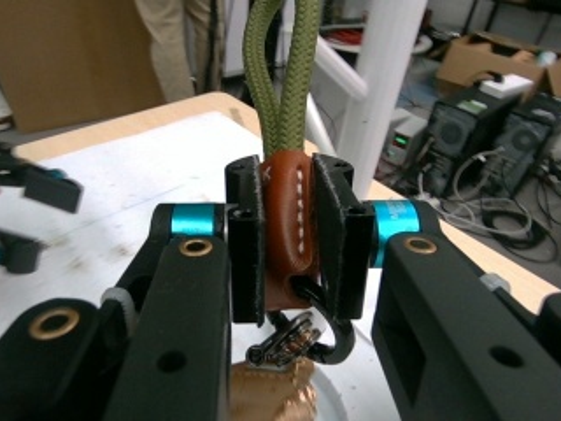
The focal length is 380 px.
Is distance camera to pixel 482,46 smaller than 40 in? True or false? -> False
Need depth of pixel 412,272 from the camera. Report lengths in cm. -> Roughly 6.9 cm
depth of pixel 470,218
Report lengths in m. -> Roughly 1.491 m
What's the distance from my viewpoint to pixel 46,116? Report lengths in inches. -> Roughly 61.6 in
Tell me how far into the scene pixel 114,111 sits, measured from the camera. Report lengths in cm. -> Roughly 170.7 cm
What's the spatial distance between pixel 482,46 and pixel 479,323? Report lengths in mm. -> Roughly 2640 mm
